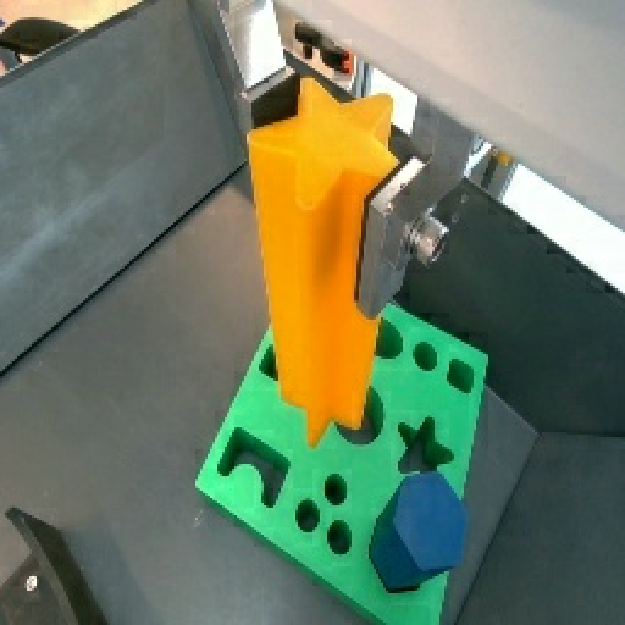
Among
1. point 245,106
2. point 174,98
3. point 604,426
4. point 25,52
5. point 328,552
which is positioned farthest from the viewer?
point 25,52

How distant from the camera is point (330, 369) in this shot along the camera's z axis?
0.20 meters

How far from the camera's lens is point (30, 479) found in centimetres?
40.2

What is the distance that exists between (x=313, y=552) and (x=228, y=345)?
21.7 cm

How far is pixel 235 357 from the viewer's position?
1.535 ft

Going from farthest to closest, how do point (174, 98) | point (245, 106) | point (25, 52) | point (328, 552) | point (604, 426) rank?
point (25, 52), point (174, 98), point (604, 426), point (328, 552), point (245, 106)

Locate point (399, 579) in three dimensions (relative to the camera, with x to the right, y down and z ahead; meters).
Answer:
(0.071, 0.152, 0.286)

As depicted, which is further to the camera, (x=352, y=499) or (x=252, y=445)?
(x=252, y=445)

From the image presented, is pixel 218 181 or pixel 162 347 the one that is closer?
pixel 162 347

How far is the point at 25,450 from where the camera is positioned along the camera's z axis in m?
0.41

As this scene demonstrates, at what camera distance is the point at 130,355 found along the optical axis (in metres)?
0.47

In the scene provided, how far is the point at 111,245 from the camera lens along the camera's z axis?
50.8cm

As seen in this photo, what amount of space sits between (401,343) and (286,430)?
0.15 m

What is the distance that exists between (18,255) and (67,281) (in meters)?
0.06

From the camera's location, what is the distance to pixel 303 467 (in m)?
0.36

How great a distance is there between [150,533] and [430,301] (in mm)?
373

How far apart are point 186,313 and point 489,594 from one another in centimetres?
40.5

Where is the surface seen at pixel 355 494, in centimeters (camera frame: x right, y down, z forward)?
(4.6, 12.7, 35.4)

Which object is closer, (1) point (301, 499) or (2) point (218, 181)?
(1) point (301, 499)

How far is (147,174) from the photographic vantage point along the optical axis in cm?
53.2

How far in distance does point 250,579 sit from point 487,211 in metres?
0.36

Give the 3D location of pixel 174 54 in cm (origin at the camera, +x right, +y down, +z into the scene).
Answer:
(-19.1, -28.2, 55.2)

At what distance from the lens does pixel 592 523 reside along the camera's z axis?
33.6cm
